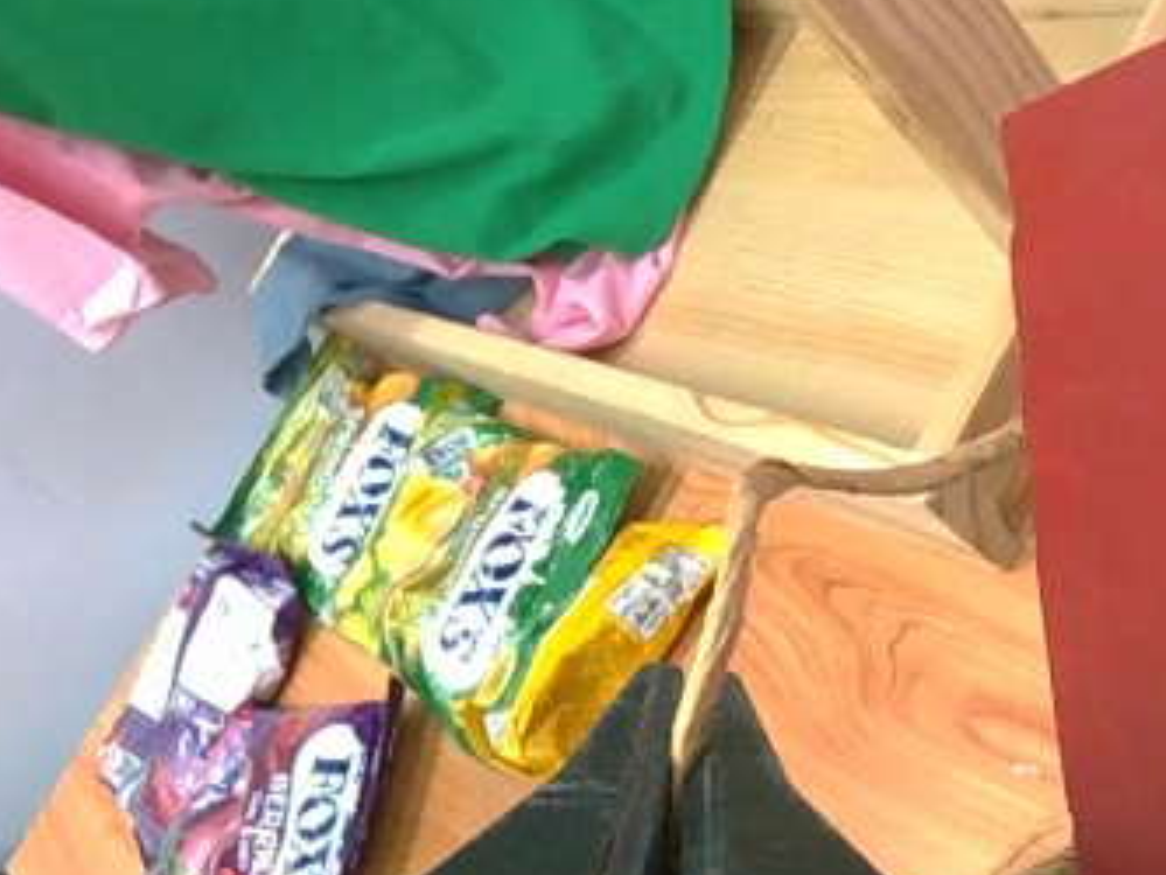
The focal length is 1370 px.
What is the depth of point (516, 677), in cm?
53.4
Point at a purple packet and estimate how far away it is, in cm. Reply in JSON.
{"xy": [222, 645], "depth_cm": 70.2}
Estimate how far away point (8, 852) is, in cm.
86.8
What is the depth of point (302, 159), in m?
0.62
